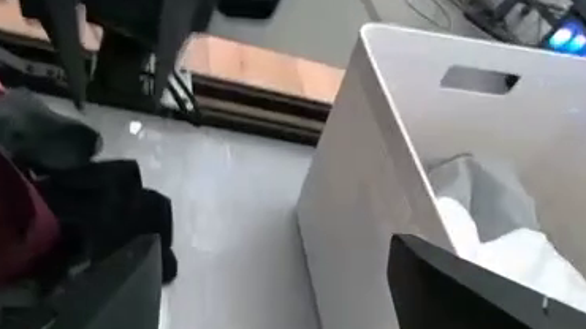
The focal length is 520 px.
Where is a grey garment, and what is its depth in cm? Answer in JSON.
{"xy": [472, 179], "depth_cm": 45.7}
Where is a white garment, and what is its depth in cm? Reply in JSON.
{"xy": [521, 257], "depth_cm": 41.4}
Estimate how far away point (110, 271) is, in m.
0.087
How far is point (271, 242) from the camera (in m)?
0.525
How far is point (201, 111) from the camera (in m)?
0.597
